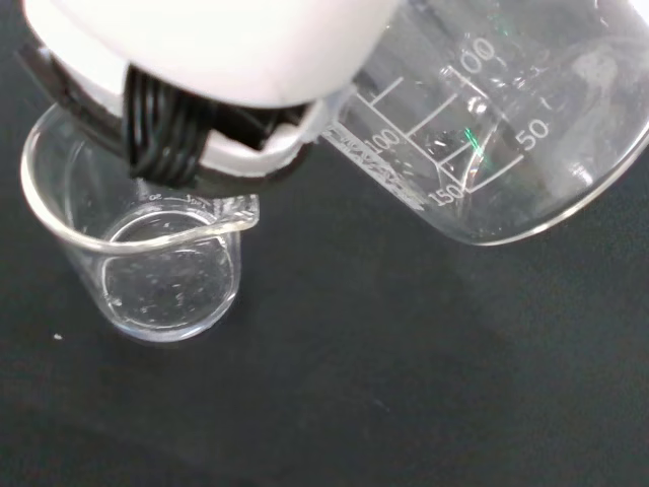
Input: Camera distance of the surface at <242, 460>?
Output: I'd say 25.6 cm.
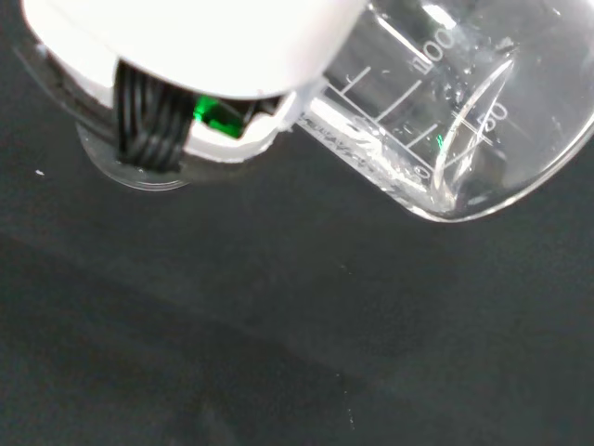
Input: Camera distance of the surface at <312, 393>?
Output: I'd say 25.2 cm.
